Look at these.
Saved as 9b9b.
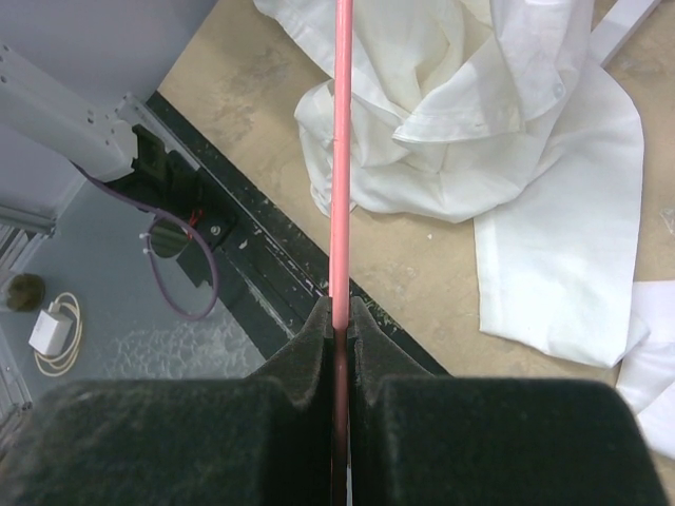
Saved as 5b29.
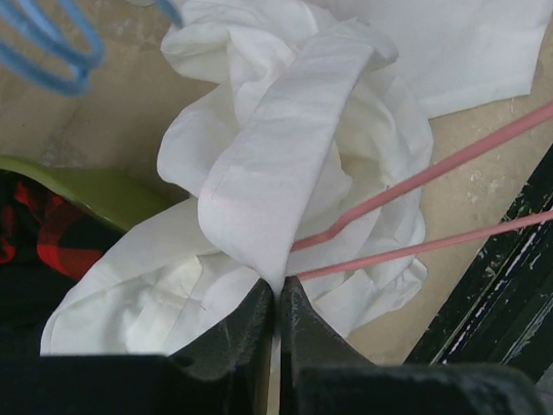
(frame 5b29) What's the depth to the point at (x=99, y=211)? Maybe 28.4 cm.
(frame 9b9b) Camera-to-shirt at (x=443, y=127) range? Roughly 36.0 cm.
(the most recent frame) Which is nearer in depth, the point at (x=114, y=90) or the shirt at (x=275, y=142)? The shirt at (x=275, y=142) is nearer the lens.
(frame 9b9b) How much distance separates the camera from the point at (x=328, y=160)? It's about 51.0 cm away.
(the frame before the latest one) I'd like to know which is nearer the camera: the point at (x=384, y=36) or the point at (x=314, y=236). The point at (x=384, y=36).
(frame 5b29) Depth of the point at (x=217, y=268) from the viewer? I'd estimate 28.7 cm.
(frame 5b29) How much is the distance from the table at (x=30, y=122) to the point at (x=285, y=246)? approx 43.1 cm
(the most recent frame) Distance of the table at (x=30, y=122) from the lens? Approximately 45.4 cm.
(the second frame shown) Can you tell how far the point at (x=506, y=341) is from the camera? 44.7 cm or so.
